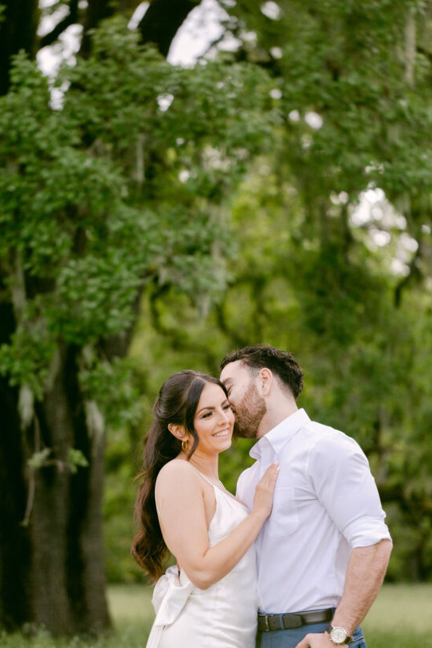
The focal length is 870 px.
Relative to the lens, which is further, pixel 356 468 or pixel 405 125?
pixel 405 125

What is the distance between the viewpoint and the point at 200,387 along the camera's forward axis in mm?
3876

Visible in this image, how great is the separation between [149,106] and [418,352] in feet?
32.6

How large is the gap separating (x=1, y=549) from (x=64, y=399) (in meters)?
2.09

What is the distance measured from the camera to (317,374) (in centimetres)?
1394

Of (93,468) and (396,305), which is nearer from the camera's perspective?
(93,468)

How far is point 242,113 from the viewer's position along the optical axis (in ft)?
28.4

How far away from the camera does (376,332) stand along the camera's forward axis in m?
14.8

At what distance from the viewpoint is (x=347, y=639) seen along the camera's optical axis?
3.39 meters

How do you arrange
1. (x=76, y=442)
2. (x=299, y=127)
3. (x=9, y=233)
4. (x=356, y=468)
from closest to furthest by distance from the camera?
1. (x=356, y=468)
2. (x=9, y=233)
3. (x=76, y=442)
4. (x=299, y=127)

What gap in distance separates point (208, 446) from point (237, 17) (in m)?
8.31

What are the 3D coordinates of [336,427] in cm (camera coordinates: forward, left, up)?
(1333, -185, -159)

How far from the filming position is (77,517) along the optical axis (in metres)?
10.5

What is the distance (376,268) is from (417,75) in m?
8.71

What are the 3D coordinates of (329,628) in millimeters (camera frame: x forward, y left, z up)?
(3433, -446, -1202)

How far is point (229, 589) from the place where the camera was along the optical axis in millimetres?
3639

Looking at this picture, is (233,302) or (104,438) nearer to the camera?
(104,438)

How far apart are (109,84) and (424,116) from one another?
3.28 m

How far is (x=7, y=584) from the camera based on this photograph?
1023 centimetres

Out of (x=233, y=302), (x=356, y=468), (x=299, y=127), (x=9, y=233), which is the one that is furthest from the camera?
(x=233, y=302)

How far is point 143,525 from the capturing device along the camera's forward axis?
4.10 meters

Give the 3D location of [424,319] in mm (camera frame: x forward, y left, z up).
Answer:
(18564, -4447, 94)

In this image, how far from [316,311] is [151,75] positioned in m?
6.30
